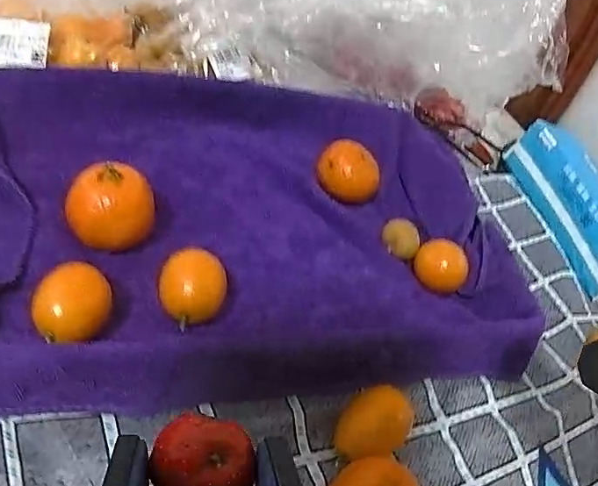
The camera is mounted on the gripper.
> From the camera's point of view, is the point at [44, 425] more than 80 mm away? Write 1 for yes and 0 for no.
1
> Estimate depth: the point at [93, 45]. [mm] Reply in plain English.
In camera coordinates, the point at [93, 45] has a depth of 336 mm.
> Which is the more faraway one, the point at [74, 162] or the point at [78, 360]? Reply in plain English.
Between the point at [74, 162] and the point at [78, 360], the more distant from the lens is the point at [74, 162].
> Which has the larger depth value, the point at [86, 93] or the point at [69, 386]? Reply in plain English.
Out of the point at [86, 93] and the point at [69, 386], the one further from the camera is the point at [86, 93].
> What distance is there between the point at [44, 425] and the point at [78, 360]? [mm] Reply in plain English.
In the real scene, the point at [44, 425] and the point at [78, 360] are separated by 36 mm, point to point.
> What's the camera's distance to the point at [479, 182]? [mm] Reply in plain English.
The camera sees the point at [479, 182] at a depth of 449 mm.
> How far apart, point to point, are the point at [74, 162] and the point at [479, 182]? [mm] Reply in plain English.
The direct distance between the point at [74, 162] and the point at [479, 182] works out to 325 mm.
